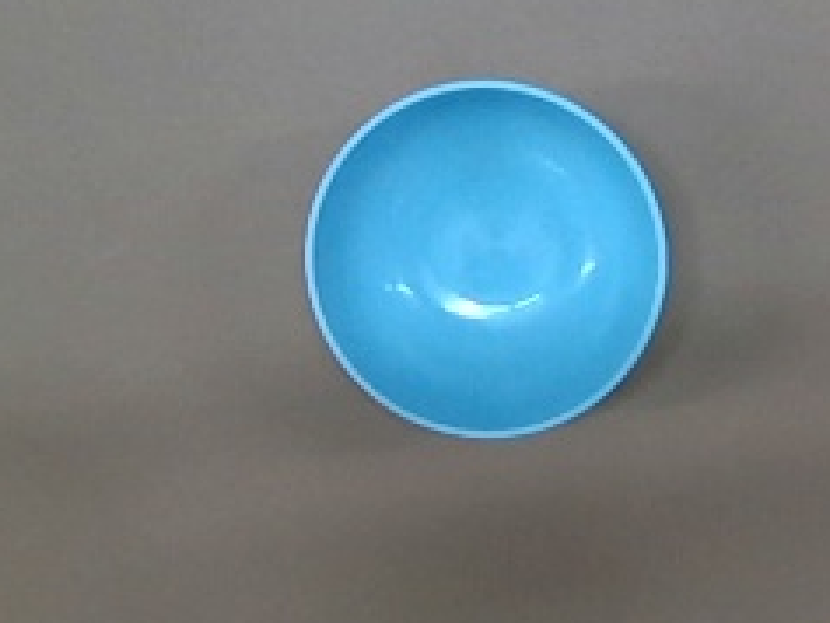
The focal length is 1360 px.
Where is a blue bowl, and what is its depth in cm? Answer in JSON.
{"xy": [488, 257], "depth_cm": 55.2}
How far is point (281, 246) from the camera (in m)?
0.564
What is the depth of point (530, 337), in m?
0.551
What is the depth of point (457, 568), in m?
0.584
